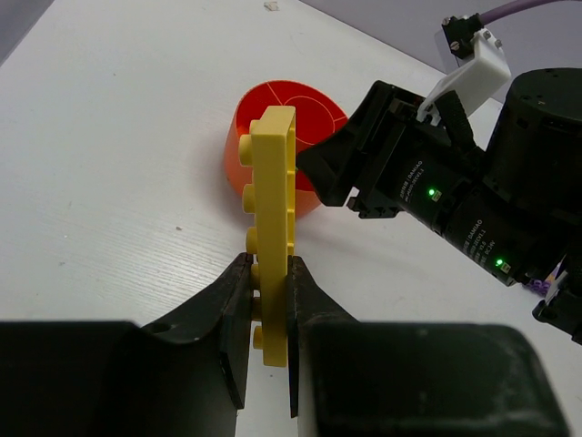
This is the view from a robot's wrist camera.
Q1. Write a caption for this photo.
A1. A gripper holds a yellow studded piece near a red container as a black robot arm reaches in.

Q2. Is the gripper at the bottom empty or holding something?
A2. It is holding a yellow studded plastic piece.

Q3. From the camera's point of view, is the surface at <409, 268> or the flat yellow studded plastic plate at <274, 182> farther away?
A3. the surface at <409, 268>

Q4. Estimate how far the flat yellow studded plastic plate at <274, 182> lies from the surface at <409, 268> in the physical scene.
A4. 0.443 metres

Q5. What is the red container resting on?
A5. A white tabletop

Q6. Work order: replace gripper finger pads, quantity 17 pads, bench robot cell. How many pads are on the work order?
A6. 17 pads

